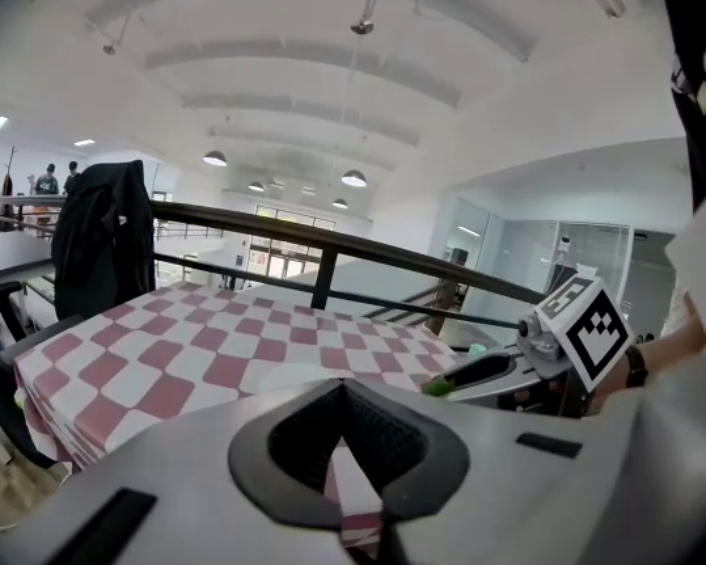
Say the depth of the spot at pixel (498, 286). 87 centimetres.
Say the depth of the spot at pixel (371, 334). 59 centimetres.
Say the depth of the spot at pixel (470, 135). 212 centimetres.
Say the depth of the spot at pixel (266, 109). 294 centimetres.
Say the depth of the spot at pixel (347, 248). 71 centimetres.
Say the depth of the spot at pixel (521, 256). 309 centimetres.
